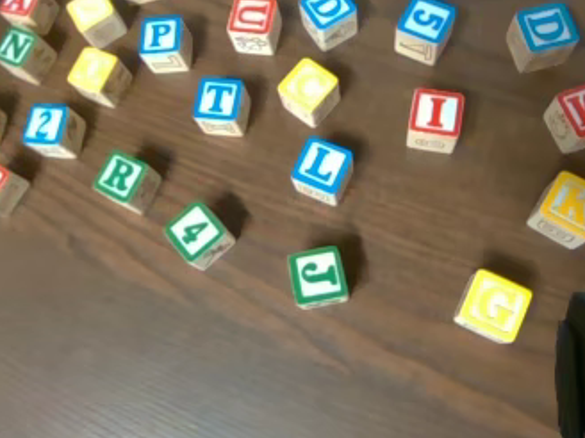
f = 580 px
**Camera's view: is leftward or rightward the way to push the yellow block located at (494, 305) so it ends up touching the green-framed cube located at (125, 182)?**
Leftward

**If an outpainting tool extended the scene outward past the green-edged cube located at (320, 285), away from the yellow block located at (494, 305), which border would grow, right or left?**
Left

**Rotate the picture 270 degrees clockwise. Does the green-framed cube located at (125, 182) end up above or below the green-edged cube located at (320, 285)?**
Below

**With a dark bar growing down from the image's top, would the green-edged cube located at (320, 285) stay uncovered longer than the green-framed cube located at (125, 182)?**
Yes

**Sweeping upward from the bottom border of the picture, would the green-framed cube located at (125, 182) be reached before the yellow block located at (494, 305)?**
No

